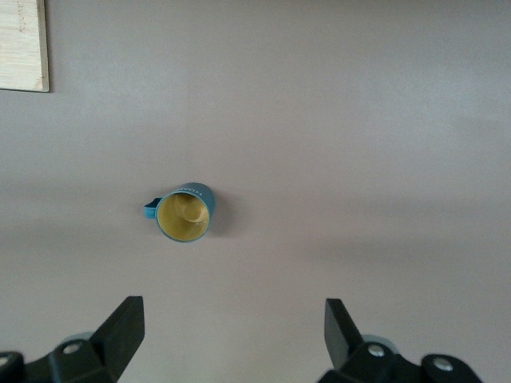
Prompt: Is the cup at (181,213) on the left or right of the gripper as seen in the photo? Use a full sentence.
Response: To line up with the cup at (181,213), the gripper must shift left.

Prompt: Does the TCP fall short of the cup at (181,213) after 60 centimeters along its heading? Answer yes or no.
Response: No.

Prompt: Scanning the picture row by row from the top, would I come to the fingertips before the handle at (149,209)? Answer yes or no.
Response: No.

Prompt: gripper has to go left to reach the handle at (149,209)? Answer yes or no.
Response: Yes.

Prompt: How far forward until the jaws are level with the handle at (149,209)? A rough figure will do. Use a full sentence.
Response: The handle at (149,209) lies ahead of the gripper tips, along the gripper axis, by 0.32 meters.

